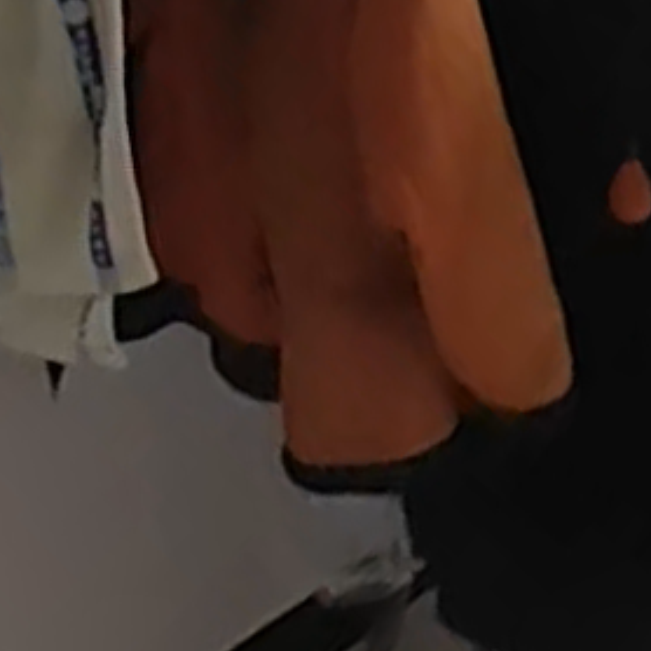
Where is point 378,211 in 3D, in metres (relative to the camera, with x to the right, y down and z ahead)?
(0.037, -0.079, 1.094)

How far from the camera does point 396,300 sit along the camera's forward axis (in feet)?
3.699

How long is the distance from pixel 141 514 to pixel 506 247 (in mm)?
547

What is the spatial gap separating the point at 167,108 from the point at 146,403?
266 mm

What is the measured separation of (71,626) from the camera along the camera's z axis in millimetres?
1548

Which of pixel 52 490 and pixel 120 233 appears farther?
pixel 52 490

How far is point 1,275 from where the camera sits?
112.4 centimetres

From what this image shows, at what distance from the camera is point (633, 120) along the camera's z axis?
47.40 inches

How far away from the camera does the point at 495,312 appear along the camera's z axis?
3.685 feet

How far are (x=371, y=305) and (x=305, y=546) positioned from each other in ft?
1.926

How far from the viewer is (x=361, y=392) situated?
1.172 m

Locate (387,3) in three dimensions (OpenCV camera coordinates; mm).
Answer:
(42, -220, 1061)

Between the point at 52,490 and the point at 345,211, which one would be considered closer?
the point at 345,211

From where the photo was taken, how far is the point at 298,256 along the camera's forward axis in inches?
46.73

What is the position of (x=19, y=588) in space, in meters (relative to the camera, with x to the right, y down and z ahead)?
(-0.281, 0.242, 1.482)

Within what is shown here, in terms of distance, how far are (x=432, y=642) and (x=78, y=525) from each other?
0.539 m

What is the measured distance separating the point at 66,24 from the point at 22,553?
0.613m

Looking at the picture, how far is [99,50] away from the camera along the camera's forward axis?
1023 mm

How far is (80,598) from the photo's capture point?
1.534 m

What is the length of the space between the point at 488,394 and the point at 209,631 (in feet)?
2.215
